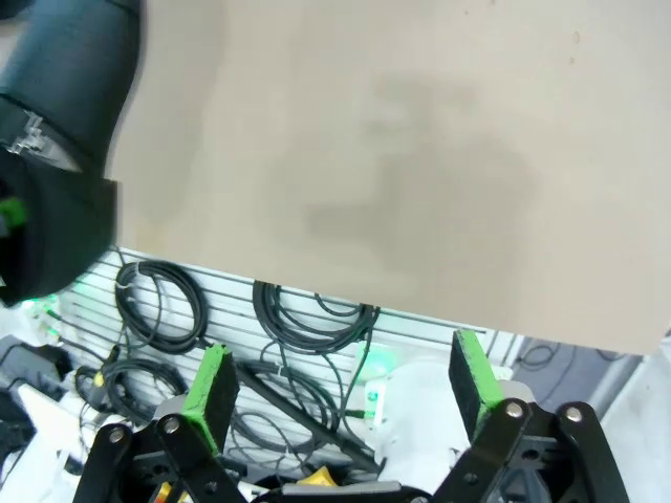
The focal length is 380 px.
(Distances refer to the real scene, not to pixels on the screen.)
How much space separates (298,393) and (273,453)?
198 mm

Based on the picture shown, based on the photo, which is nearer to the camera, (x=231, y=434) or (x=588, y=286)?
(x=588, y=286)

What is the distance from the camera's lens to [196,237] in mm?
374

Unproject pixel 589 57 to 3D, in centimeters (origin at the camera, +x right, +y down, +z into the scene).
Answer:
(21.5, -17.5, 23.6)

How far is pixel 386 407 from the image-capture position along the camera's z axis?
0.505 metres

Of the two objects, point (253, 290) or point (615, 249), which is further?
point (253, 290)

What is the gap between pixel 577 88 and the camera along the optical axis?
25.1 cm

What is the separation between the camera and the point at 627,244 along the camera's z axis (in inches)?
11.49

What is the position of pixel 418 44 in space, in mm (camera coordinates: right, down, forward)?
(66, -175, 266)

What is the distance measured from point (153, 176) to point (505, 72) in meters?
0.345

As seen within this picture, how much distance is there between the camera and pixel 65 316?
664 millimetres

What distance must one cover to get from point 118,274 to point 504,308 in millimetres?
579

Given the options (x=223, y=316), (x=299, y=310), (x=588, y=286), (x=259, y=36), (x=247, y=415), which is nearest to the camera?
(x=259, y=36)

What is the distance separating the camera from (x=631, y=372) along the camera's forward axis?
122.8 centimetres

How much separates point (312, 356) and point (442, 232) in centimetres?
34.0

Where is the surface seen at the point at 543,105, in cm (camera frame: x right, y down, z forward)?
(17.2, -13.1, 26.4)

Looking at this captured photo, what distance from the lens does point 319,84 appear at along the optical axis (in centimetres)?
29.4

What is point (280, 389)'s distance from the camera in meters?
0.619

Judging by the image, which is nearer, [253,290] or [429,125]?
[429,125]

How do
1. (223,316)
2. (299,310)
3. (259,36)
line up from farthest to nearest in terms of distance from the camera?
(223,316), (299,310), (259,36)

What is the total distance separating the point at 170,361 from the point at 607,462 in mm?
712

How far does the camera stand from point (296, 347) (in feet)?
1.866

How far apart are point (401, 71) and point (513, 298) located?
0.229 metres
